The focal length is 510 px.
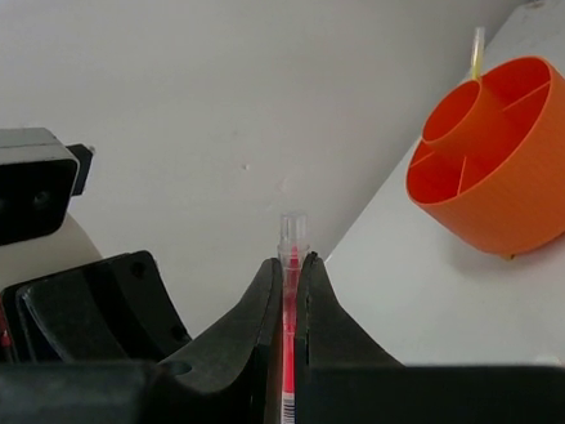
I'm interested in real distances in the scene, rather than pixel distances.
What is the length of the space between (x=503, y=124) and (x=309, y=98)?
1.287 feet

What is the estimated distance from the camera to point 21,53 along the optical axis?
0.675 metres

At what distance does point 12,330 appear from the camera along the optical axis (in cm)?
19.1

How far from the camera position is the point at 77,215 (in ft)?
2.373

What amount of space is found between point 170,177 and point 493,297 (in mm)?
474

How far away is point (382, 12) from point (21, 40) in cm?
48.7

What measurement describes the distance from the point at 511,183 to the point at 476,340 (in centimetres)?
13.3

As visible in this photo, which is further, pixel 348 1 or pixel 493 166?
pixel 348 1

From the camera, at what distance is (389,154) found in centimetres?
75.4

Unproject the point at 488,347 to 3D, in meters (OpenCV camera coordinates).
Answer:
(0.157, 0.103, 0.379)

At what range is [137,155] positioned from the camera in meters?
0.715

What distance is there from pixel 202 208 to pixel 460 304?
415 mm

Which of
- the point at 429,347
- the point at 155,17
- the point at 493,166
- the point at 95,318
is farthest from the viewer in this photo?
the point at 155,17

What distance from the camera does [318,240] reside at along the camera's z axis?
76.9 centimetres

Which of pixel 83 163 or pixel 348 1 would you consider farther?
pixel 348 1

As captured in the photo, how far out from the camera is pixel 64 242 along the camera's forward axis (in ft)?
0.735

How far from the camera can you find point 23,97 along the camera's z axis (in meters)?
0.686

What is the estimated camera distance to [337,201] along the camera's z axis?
2.494ft

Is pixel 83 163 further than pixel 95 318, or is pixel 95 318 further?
pixel 83 163

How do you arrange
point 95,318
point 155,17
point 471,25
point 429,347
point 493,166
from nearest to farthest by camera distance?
point 95,318 < point 493,166 < point 429,347 < point 155,17 < point 471,25

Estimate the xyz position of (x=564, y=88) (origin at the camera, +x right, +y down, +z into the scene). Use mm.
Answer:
(199, -87, 343)

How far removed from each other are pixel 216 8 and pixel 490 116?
17.83 inches

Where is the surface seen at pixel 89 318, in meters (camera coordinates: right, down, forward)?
(-0.072, 0.040, 0.196)
